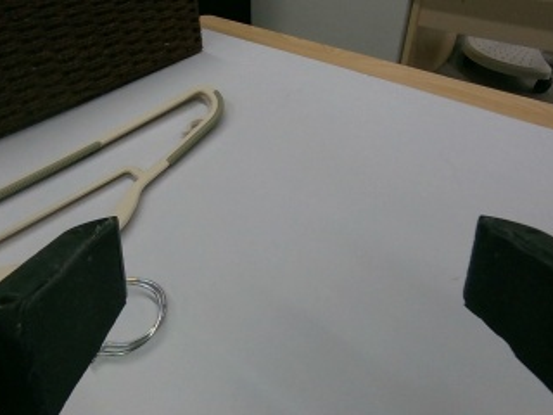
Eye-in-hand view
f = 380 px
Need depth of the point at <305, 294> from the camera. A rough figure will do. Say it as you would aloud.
Twenty-four centimetres
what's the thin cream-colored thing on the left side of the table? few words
a plastic clothes hanger
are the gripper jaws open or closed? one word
open
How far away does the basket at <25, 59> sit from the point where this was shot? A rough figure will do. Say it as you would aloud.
Thirty-five centimetres
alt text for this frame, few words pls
Gripper over a white tabletop with household items
